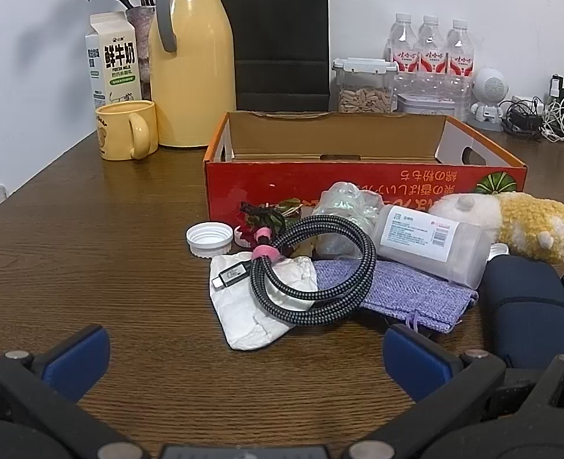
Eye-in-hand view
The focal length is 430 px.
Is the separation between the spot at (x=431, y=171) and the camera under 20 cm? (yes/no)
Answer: no
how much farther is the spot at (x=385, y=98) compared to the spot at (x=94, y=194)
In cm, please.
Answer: about 23.8 cm
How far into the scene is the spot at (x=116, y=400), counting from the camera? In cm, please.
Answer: about 22.6 cm
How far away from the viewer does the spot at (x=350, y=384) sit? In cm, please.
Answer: about 24.4 cm
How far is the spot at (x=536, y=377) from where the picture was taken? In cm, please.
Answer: about 8.8 cm
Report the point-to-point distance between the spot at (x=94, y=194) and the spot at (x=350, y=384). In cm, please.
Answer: about 39.8 cm
